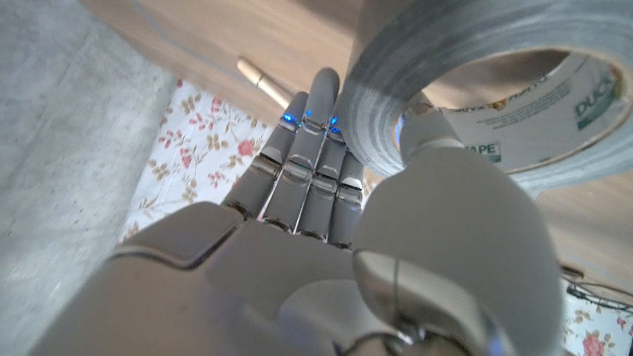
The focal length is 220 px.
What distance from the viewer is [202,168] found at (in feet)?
2.051

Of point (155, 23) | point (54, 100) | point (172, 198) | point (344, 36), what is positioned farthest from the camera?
point (172, 198)

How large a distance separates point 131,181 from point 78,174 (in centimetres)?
13.0

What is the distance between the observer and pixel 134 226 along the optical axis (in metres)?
0.611

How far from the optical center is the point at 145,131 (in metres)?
0.625

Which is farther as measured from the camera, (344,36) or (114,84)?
(114,84)

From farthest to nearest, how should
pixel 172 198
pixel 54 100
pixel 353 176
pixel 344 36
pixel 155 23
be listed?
pixel 172 198 > pixel 54 100 > pixel 155 23 > pixel 344 36 > pixel 353 176

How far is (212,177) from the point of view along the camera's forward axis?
0.627m

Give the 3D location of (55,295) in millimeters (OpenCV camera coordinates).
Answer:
(-610, 246, 522)

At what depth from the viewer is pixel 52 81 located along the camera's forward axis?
44.2 cm

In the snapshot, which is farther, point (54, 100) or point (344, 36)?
point (54, 100)

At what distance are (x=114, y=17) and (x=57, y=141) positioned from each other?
0.296 meters

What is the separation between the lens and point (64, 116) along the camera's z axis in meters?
0.471

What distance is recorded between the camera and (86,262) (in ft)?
1.863

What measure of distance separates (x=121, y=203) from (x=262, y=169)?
72.2cm

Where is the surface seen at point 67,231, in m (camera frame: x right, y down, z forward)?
(-0.557, 0.102, 0.499)

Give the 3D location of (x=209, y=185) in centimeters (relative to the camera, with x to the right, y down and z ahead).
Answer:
(-29.5, 0.5, 62.5)

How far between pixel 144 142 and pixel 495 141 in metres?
0.781

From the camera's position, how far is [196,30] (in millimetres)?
269

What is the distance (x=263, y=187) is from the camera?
10.3cm

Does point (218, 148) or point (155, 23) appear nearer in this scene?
point (155, 23)

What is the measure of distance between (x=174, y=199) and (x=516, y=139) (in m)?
0.707
